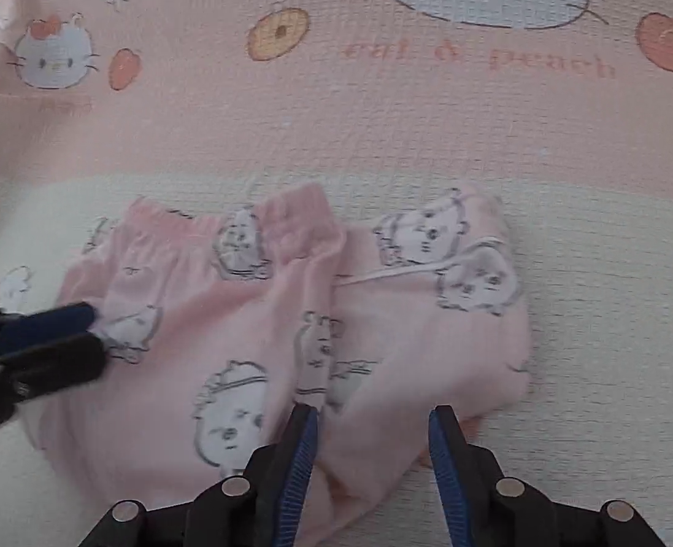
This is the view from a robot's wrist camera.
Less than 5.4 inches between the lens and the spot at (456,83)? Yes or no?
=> no
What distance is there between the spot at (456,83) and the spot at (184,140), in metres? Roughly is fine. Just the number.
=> 0.19
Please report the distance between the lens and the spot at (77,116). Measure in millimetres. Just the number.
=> 362
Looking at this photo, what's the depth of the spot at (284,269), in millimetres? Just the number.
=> 138
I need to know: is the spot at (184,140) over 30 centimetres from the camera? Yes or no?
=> no
